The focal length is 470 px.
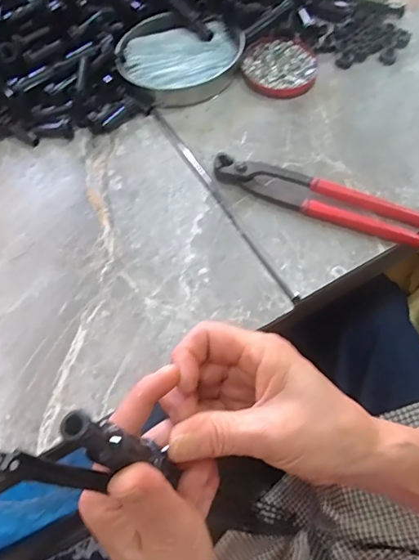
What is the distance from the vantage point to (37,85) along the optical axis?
47.5 centimetres

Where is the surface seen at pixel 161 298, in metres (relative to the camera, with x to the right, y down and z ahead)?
(-0.039, 0.016, 0.391)

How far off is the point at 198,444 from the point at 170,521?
3.8 cm

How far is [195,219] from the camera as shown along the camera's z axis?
429 millimetres

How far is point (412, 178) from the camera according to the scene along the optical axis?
456 millimetres

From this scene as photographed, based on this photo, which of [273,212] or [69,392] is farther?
[273,212]

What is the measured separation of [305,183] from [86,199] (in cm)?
20.1

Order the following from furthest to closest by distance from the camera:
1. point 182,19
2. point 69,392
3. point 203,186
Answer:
point 182,19
point 203,186
point 69,392

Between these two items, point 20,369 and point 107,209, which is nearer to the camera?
point 20,369

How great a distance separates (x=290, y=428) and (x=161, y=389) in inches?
2.79

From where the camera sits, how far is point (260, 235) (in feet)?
1.39

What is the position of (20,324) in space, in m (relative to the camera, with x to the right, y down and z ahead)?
(-0.149, 0.036, 0.379)

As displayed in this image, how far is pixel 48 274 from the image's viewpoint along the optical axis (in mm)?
401

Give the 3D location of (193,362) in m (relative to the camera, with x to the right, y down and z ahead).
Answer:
(-0.008, 0.047, 0.263)

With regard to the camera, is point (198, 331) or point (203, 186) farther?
point (203, 186)

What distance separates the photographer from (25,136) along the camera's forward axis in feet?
1.54

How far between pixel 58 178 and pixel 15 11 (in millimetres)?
173

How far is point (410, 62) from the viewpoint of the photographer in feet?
1.73

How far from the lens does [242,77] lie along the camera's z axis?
514 millimetres

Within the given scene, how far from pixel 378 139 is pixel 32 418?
408 millimetres

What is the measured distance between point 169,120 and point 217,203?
112 millimetres

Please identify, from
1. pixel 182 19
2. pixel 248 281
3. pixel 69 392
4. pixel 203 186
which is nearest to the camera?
pixel 69 392

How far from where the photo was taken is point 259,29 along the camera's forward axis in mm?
525
